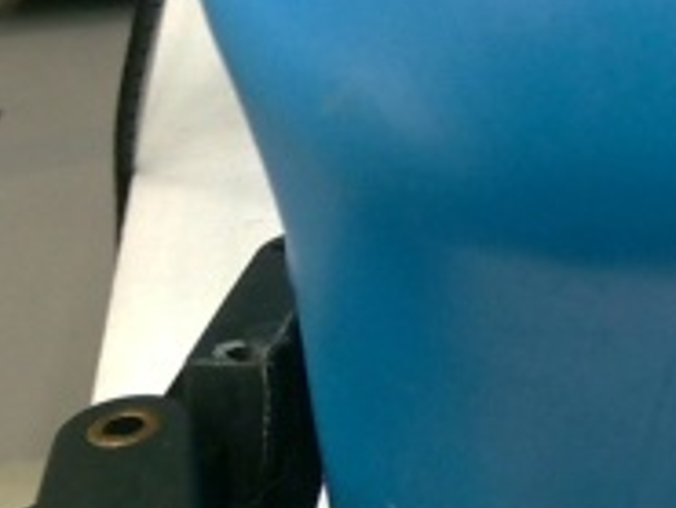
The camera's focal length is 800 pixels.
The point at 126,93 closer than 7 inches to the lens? no
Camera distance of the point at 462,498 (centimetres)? 6.0 centimetres
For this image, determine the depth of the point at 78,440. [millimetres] 70 millimetres
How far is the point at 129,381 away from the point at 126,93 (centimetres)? 14.5 centimetres
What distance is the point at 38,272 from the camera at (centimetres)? 155.1 centimetres
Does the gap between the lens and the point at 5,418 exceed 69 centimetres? yes
